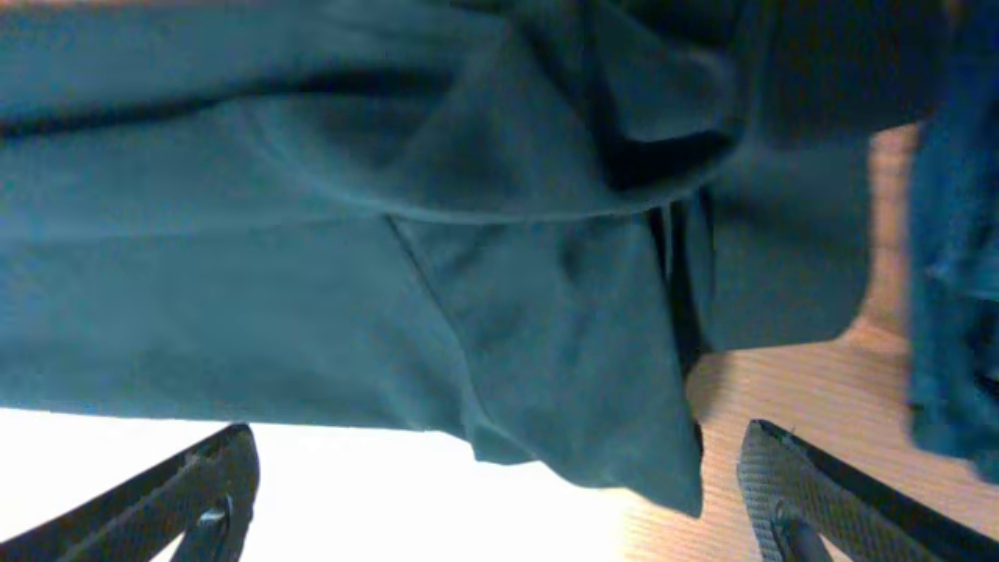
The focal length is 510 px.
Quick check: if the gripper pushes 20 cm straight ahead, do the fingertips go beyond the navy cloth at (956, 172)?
yes
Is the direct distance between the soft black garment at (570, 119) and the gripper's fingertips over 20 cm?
no
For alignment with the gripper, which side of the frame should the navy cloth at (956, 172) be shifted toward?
left
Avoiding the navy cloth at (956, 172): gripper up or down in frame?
down
